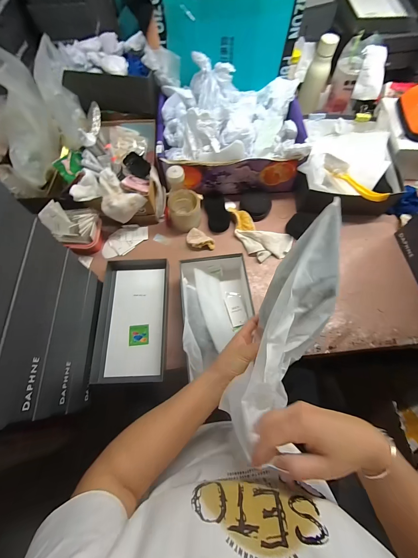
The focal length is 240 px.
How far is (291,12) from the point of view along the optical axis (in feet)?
1.856

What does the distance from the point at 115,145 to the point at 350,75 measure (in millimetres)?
729

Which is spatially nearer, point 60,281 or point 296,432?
point 296,432

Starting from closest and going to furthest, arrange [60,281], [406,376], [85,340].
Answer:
[60,281] < [85,340] < [406,376]

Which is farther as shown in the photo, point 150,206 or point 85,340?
point 150,206

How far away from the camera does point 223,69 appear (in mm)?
628

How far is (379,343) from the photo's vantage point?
0.565 metres

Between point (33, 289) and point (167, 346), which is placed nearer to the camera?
point (33, 289)

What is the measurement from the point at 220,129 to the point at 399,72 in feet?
2.683

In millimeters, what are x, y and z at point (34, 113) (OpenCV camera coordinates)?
(-418, -396, 566)

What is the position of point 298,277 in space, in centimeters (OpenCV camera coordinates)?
(11.3, -0.2, 29.8)

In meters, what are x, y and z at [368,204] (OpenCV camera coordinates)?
(0.474, -0.222, 0.703)

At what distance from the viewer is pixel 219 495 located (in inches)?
10.10

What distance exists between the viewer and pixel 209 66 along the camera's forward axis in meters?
0.633

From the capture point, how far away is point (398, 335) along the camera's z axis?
1.900 feet

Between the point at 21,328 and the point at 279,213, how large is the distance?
0.676 meters

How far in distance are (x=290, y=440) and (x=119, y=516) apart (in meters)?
0.201

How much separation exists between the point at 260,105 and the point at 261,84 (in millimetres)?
56

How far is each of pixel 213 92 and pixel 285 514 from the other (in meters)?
0.806

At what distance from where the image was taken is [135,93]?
711 millimetres

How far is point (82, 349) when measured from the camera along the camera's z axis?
0.507 metres

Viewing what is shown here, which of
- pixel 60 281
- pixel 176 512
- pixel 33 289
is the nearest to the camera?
pixel 176 512

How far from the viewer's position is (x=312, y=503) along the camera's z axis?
0.253 meters
